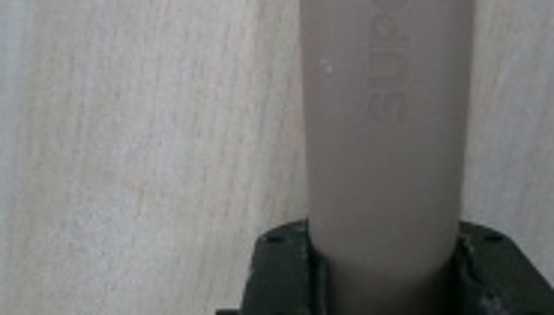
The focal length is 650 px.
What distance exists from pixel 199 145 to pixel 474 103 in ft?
0.147

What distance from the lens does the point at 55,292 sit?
0.113m

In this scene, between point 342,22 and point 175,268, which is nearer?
point 342,22

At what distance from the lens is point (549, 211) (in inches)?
4.15

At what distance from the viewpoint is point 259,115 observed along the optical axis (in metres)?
0.106

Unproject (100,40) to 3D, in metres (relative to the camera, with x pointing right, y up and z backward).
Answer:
(-0.027, 0.018, -0.106)

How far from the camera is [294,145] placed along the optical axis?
107 millimetres

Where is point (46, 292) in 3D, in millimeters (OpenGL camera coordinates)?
(-40, -23, -114)

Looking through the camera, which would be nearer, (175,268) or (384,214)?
(384,214)

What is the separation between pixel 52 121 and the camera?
0.356ft

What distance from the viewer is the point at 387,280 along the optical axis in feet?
0.271

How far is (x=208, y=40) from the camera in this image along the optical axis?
0.105 meters

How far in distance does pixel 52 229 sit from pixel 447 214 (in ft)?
0.218

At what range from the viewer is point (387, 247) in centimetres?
8.2

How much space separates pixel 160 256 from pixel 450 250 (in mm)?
50

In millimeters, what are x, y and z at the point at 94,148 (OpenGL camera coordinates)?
(-29, 1, -109)

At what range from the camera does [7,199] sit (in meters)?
0.111

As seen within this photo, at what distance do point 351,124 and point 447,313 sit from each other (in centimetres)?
3.1

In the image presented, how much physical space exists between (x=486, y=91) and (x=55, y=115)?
0.069m

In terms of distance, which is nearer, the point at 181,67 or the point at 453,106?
the point at 453,106
